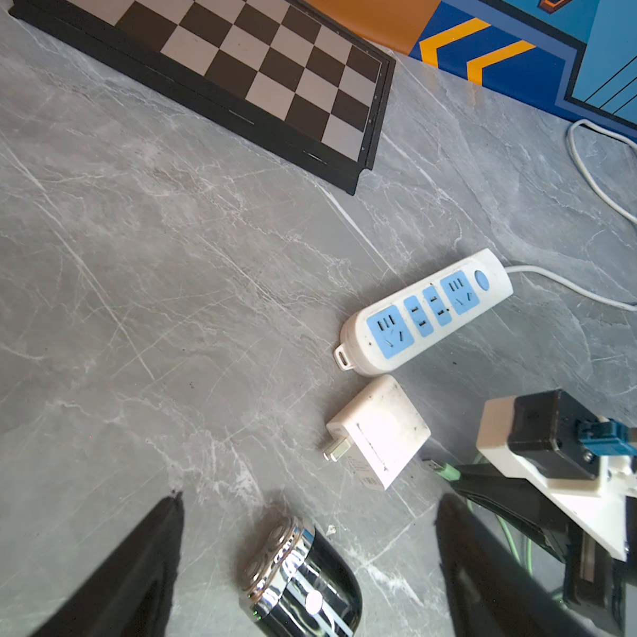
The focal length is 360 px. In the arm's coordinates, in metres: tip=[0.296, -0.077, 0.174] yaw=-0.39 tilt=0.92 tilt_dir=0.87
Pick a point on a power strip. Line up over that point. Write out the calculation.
Power strip: pixel (419, 315)
Spot straight below the gripper: (221, 488)
Offset right in the image ≈ 0.148 m
Offset up in the image ≈ 0.124 m
Image right, in the arm's axes = (cos(yaw), sin(yaw)) = (cos(-0.39), sin(-0.39)) = (0.925, -0.380)
Image up, in the arm's axes = (-sin(yaw), cos(yaw)) = (0.380, 0.925)
Move = offset right × image right + offset up × image up = 0.148 × (0.925, -0.380) + 0.124 × (0.380, 0.925) = (0.184, 0.058) m
Goal = tip + move = (0.296, -0.077) + (0.184, 0.058) = (0.480, -0.019) m
Distance to move = √(0.184² + 0.058²) = 0.193 m
Lined up already (within 0.02 m)? 0.193 ≥ 0.02, so no
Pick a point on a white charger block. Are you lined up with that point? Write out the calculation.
White charger block: pixel (380, 432)
Spot straight below the gripper: (221, 488)
Offset right in the image ≈ 0.103 m
Offset up in the image ≈ 0.034 m
Image right, in the arm's axes = (cos(yaw), sin(yaw)) = (cos(-0.39), sin(-0.39)) = (0.925, -0.380)
Image up, in the arm's axes = (-sin(yaw), cos(yaw)) = (0.380, 0.925)
Move = offset right × image right + offset up × image up = 0.103 × (0.925, -0.380) + 0.034 × (0.380, 0.925) = (0.108, -0.008) m
Goal = tip + move = (0.296, -0.077) + (0.108, -0.008) = (0.404, -0.085) m
Distance to move = √(0.108² + (-0.008)²) = 0.108 m
Lined up (within 0.02 m)? 0.108 ≥ 0.02, so no
